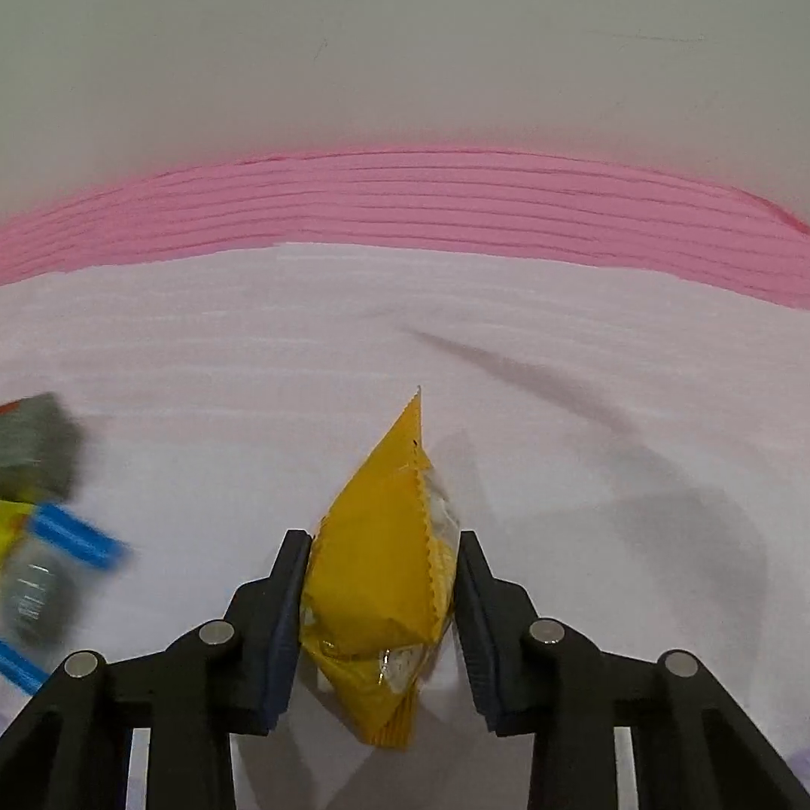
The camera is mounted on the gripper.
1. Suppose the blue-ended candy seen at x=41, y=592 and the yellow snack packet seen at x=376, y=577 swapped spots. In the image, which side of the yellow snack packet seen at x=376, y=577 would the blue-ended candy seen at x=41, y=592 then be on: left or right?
Right
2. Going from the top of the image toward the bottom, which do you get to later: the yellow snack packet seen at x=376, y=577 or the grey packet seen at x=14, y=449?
The yellow snack packet
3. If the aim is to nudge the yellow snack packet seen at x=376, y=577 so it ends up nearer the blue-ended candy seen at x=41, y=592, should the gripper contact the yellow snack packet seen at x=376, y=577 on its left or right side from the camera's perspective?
Right
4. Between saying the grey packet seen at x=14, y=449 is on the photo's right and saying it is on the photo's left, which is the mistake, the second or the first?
The first
